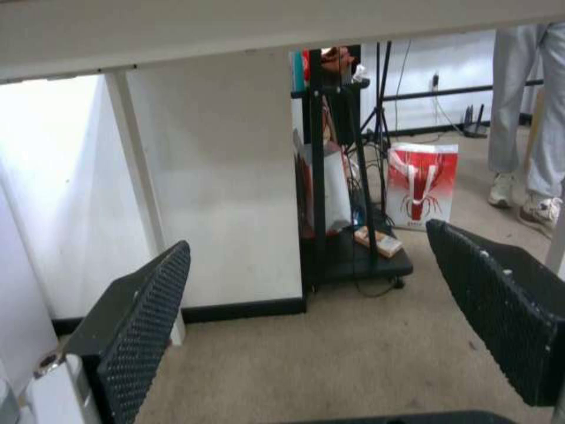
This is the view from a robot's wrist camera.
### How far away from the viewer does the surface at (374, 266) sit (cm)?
I'd say 105cm.

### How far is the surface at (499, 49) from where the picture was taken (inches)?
The surface at (499, 49) sits about 54in away.

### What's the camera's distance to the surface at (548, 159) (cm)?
Approximately 132cm.

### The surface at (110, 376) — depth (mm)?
65mm from the camera.

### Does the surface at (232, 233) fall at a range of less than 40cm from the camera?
No.

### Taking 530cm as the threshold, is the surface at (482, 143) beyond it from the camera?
No.

